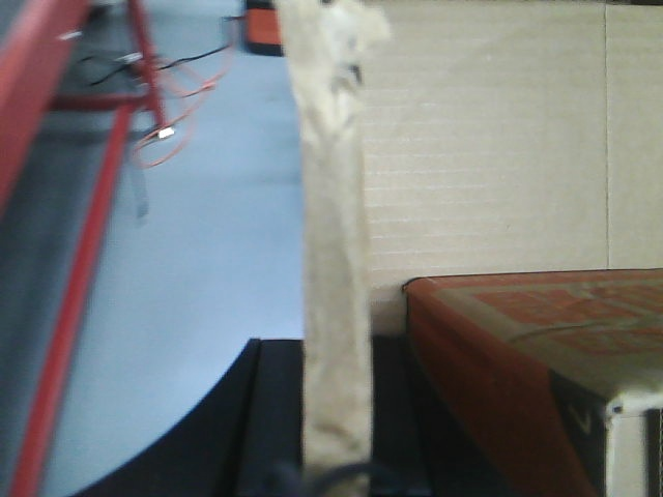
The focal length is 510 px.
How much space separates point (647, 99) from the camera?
0.904 feet

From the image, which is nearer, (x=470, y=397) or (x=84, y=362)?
(x=470, y=397)

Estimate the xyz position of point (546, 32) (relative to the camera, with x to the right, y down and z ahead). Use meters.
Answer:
(0.118, -0.100, 0.267)

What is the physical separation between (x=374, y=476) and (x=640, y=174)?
272 millimetres

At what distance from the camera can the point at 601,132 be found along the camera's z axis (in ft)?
0.897

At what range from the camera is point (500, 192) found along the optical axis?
264 millimetres

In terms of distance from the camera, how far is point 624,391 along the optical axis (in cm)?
13.2

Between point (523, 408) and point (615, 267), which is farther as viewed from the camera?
point (615, 267)

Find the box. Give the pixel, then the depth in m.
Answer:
(477, 155), 0.263 m

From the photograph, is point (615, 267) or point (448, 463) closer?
point (448, 463)

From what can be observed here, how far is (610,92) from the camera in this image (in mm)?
274

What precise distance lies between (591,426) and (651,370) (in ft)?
0.072

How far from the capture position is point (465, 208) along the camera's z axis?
261 mm

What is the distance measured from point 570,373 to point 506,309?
0.058 meters

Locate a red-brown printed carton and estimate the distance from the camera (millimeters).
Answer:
(539, 343), 167 millimeters

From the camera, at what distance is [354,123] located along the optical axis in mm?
73

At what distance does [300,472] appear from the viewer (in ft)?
0.237

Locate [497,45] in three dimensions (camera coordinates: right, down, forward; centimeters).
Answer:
(9.2, -9.3, 26.5)

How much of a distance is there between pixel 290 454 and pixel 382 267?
191mm
